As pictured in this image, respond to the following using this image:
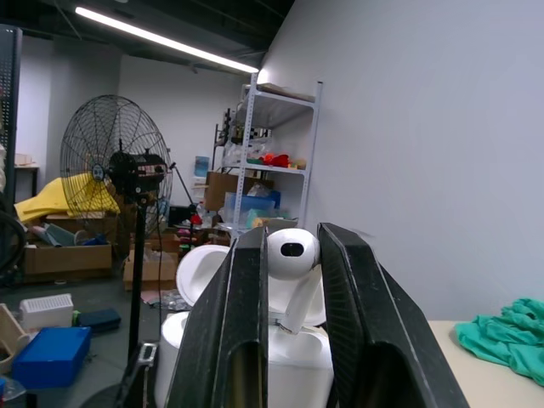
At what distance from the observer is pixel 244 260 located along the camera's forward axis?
0.244ft

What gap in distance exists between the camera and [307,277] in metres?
0.12

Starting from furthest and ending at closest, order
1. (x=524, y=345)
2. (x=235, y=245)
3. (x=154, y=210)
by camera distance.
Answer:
(x=154, y=210) → (x=524, y=345) → (x=235, y=245)

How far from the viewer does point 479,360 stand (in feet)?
2.12

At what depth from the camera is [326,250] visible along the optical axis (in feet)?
0.29

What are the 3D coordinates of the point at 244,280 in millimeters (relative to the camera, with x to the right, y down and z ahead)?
(-5, 15, 69)

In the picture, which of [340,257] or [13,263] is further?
[13,263]

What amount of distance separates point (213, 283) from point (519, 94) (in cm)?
109.1

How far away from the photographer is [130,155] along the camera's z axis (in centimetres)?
117.5

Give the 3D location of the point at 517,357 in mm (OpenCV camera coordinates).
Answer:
(462, 287, 631)

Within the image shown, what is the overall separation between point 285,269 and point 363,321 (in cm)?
3.8

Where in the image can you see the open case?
(254, 365)

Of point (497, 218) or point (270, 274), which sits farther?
point (497, 218)

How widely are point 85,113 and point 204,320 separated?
142.1 cm

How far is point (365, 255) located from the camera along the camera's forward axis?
76 millimetres

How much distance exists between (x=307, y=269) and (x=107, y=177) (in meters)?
1.30

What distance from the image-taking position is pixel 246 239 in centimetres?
8.7

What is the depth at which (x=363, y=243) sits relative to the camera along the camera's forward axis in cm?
8.0
